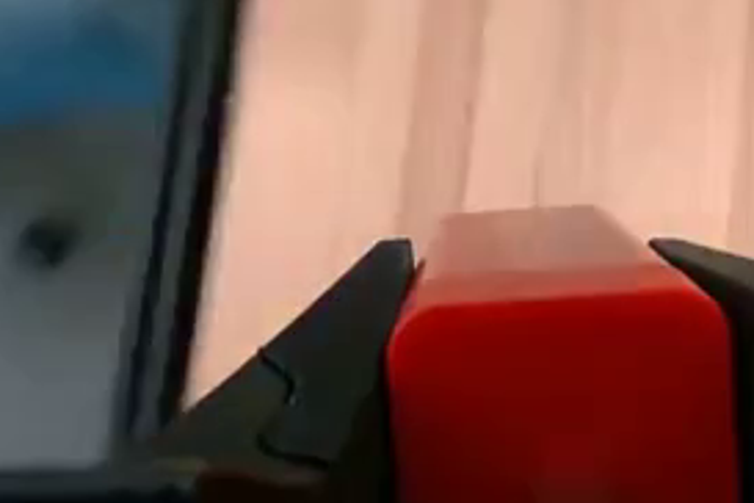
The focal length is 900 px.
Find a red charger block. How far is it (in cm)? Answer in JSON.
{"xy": [562, 341], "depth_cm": 7.6}
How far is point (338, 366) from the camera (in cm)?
7.2
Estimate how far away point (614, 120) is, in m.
0.327
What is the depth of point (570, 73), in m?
0.332
